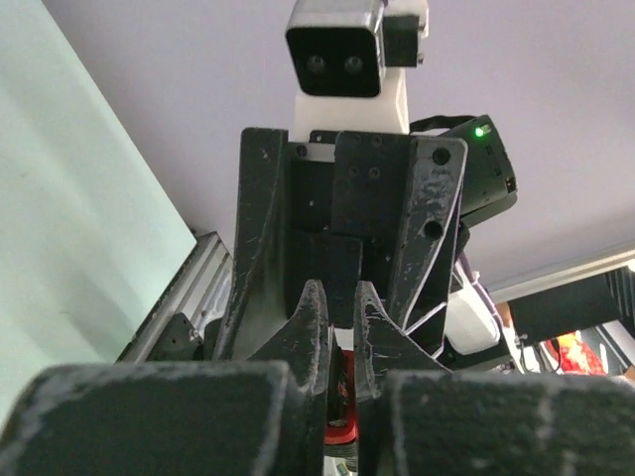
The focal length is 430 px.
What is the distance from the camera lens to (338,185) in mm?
209

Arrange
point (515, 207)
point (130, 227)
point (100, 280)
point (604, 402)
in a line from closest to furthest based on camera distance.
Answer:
1. point (604, 402)
2. point (100, 280)
3. point (130, 227)
4. point (515, 207)

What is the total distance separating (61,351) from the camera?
1.414ft

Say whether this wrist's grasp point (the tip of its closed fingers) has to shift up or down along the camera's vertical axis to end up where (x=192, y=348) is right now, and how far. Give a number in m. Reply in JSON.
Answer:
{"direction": "down", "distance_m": 0.126}

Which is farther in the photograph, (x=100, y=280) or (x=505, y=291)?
(x=505, y=291)

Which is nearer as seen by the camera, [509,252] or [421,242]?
[421,242]

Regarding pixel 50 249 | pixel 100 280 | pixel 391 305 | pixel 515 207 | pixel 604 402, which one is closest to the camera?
pixel 604 402

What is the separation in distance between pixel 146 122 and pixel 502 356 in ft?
2.02

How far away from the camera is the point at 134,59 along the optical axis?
65.3 centimetres

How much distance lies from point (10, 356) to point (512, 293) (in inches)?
28.58

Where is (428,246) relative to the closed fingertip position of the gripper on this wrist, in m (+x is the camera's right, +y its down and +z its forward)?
(0.037, -0.015, 0.024)

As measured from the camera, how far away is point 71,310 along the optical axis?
18.03 inches

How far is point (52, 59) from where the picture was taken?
0.56 metres

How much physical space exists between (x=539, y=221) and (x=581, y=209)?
0.238 ft

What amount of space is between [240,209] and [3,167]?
37.2 centimetres

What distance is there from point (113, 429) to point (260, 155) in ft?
0.58

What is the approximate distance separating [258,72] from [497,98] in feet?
1.19

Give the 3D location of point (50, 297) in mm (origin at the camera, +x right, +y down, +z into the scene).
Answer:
(-264, 59, 441)

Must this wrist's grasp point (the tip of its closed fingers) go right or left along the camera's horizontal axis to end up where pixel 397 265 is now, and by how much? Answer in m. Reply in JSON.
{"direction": "right", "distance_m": 0.024}

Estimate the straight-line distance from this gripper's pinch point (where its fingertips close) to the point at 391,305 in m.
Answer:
0.03

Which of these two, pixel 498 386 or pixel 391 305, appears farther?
pixel 391 305

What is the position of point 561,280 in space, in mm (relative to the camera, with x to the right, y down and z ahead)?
(442, 77, 739)

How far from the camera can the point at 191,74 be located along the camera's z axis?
2.151 feet

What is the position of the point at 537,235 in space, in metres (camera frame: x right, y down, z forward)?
(0.389, -0.005, 0.724)

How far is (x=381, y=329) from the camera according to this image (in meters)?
0.10

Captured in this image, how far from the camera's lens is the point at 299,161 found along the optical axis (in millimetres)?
218

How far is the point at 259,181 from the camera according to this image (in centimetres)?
19.8
